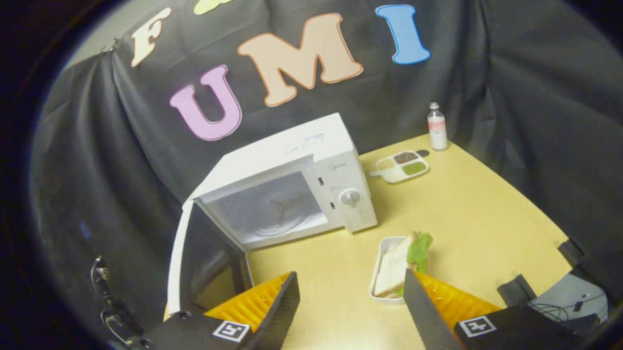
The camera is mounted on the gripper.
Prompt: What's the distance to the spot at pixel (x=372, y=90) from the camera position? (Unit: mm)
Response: 690 mm

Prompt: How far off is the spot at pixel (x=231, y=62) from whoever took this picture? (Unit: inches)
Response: 23.9 in

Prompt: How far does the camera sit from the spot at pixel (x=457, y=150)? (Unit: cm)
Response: 62.0 cm

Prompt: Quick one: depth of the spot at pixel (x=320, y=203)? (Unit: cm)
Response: 50.2 cm

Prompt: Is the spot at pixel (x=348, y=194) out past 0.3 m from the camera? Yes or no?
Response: yes

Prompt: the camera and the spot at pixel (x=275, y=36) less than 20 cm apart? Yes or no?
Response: no

